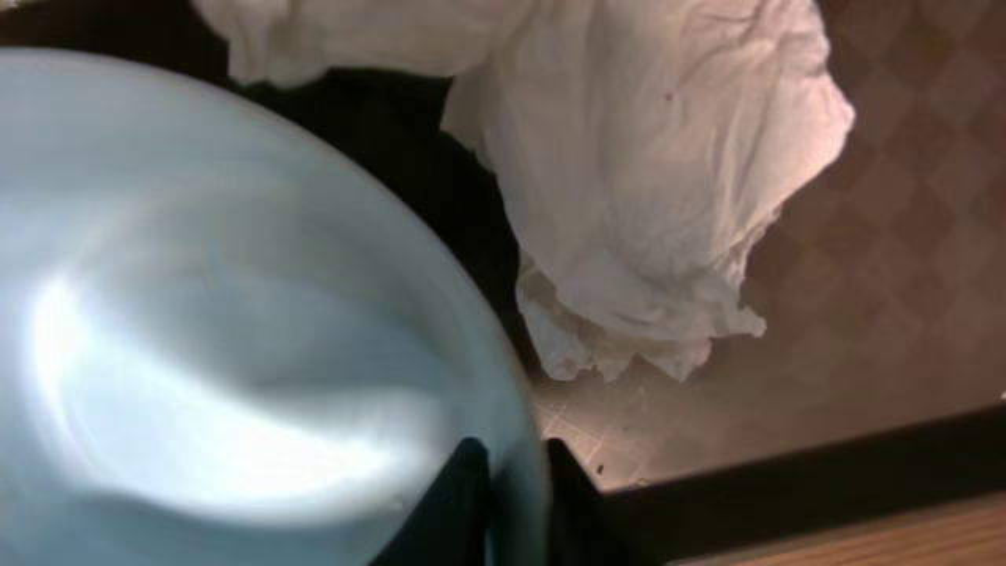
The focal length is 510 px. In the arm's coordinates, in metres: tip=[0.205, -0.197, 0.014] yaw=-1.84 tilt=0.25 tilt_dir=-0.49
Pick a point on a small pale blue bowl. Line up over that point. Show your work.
Small pale blue bowl: at (236, 315)
Going straight down, the gripper lands at: (497, 412)
Offset right in the picture ~ -0.054 m
Offset up in the picture ~ 0.023 m
Picture right, in the arm's axes = (cos(yaw), sin(yaw)) = (cos(-1.84), sin(-1.84)) = (-0.266, -0.964)
Picture up, in the arm's axes = (-sin(yaw), cos(yaw)) = (0.964, -0.266)
Move = offset right * picture right + offset up * picture up = -0.054 * (-0.266, -0.964) + 0.023 * (0.964, -0.266) = (0.037, 0.046) m
New position = tip + move = (0.205, -0.197) + (0.037, 0.046) = (0.242, -0.151) m
Length of the move = sqrt(0.037**2 + 0.046**2) = 0.059 m
Already lined up (within 0.02 m)? 0.059 >= 0.02, so no
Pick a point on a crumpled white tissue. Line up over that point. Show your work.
Crumpled white tissue: at (660, 173)
Going straight down, the gripper lands at: (497, 412)
Offset right in the picture ~ 0.026 m
Offset up in the picture ~ 0.053 m
Picture right, in the arm's axes = (cos(yaw), sin(yaw)) = (cos(-1.84), sin(-1.84)) = (-0.266, -0.964)
Picture up, in the arm's axes = (-sin(yaw), cos(yaw)) = (0.964, -0.266)
Move = offset right * picture right + offset up * picture up = 0.026 * (-0.266, -0.964) + 0.053 * (0.964, -0.266) = (0.044, -0.039) m
New position = tip + move = (0.205, -0.197) + (0.044, -0.039) = (0.249, -0.236) m
Length of the move = sqrt(0.044**2 + (-0.039)**2) = 0.059 m
Already lined up (within 0.02 m)? 0.059 >= 0.02, so no
